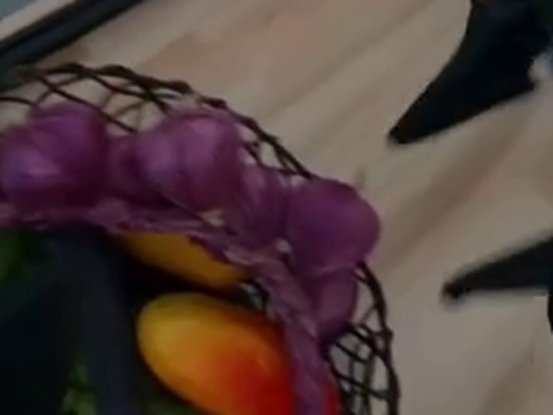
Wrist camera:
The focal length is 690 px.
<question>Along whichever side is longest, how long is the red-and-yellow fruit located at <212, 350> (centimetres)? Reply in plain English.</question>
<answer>The overall length of the red-and-yellow fruit located at <212, 350> works out to 8 centimetres.</answer>
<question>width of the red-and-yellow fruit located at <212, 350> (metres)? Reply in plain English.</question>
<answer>Side to side, the width of the red-and-yellow fruit located at <212, 350> is about 0.05 metres.</answer>
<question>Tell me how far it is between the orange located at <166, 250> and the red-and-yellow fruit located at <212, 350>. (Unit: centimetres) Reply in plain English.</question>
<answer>distance from the orange located at <166, 250> to the red-and-yellow fruit located at <212, 350> is roughly 6 centimetres</answer>
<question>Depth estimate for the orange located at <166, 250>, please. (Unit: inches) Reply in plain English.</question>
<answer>The orange located at <166, 250> is at a depth of 15 inches.</answer>
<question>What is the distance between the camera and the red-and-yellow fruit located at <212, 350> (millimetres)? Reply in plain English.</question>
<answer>The red-and-yellow fruit located at <212, 350> appears at a camera distance of 336 millimetres.</answer>
